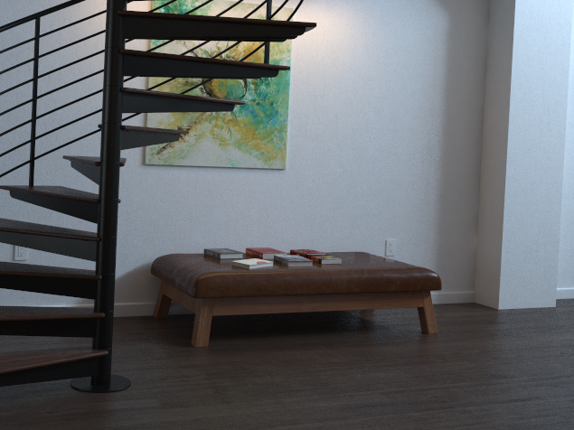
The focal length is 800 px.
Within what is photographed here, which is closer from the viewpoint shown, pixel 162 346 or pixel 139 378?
pixel 139 378

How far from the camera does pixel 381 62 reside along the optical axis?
6.29 m

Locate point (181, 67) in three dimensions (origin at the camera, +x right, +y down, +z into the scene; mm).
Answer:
(-542, -758, 4054)

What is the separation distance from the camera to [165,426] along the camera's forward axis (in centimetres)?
349

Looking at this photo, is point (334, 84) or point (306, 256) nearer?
point (306, 256)

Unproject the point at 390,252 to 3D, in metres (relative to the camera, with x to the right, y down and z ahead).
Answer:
(0.82, 0.29, 6.50)

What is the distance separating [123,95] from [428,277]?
103 inches

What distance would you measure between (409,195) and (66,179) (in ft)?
9.03

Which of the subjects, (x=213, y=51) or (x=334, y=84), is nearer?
(x=213, y=51)

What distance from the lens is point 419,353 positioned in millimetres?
5054

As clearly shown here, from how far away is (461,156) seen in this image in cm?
673

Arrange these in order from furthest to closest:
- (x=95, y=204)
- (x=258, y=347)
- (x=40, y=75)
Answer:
(x=258, y=347) → (x=40, y=75) → (x=95, y=204)

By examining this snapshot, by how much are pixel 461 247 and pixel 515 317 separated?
2.44 ft

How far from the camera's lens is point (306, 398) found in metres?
4.01

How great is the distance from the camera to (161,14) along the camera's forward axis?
3837 mm

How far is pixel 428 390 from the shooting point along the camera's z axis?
4.29m

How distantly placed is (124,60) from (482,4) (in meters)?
3.82

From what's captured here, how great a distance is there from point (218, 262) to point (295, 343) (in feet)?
2.38

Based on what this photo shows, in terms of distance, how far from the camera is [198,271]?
16.3 ft

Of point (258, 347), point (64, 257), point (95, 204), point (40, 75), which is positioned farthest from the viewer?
point (64, 257)

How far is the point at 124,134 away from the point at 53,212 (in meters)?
1.52

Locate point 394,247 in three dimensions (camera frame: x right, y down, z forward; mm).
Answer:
(853, 259, 6505)

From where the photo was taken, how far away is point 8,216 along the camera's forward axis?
5.14 m
